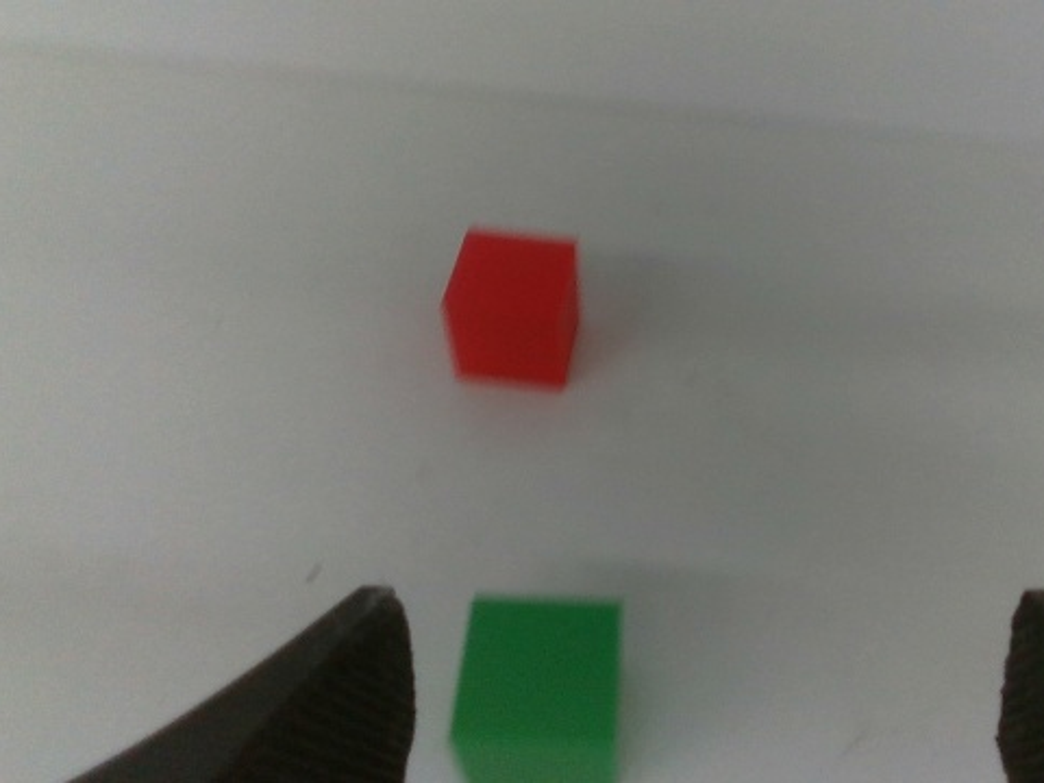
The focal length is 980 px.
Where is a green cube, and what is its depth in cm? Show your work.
Pixel: (538, 686)
Edges: (458, 688), (621, 692)
Size in the image = √((621 - 458)² + (692 - 688)²) = 163 px
Physical size ≈ 4.9 cm
Depth = focal length × physical size / size in the image = 980 × 4.9 / 163 = 29.5 cm
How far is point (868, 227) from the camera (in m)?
0.520
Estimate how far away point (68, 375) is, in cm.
41.8
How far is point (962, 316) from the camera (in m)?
0.484
